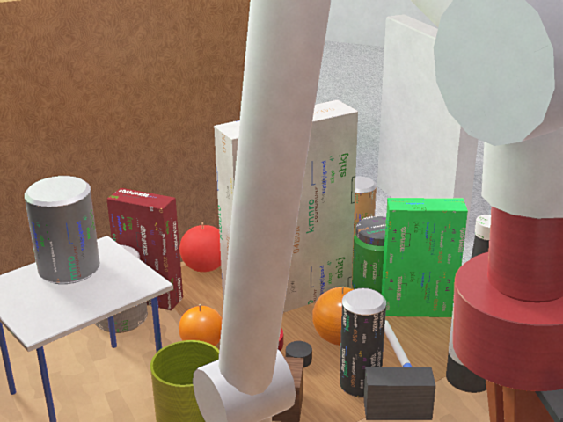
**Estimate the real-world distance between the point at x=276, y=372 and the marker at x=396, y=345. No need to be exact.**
36 centimeters

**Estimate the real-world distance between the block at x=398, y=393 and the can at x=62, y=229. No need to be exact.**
44 centimeters

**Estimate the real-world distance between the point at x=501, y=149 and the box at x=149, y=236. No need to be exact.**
82 centimeters

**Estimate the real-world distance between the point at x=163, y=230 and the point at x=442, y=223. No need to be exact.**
38 centimeters

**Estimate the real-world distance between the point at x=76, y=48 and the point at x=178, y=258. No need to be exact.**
45 centimeters

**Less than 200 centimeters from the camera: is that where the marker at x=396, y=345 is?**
Yes

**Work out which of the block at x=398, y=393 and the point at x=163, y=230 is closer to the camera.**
The block at x=398, y=393

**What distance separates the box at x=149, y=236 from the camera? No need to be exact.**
113 centimeters

